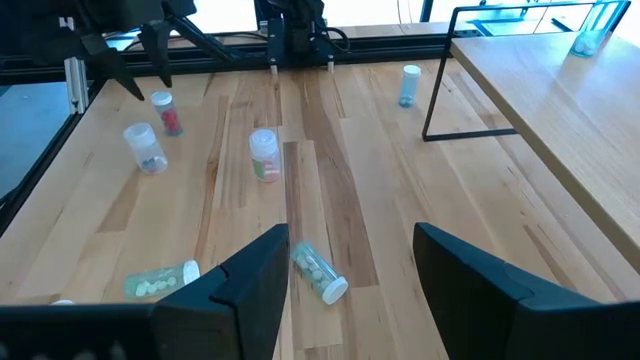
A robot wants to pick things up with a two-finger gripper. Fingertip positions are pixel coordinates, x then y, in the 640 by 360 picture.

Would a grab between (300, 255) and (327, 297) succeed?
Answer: No

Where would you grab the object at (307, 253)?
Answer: [[289, 243], [349, 305]]

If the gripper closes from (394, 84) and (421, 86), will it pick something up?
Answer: Yes

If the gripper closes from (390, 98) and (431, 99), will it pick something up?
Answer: No

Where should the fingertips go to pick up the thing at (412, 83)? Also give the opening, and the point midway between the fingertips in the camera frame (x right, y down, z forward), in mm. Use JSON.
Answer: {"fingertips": [[388, 86], [427, 87]], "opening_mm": 63, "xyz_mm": [128, -148, 514]}

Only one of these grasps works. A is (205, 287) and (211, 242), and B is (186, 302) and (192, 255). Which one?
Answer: B

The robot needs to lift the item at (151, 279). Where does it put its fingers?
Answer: [[168, 312], [196, 250]]

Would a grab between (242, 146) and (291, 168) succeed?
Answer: Yes

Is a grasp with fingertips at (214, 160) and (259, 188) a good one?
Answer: No

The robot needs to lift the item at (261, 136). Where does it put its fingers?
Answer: [[243, 161], [287, 154]]

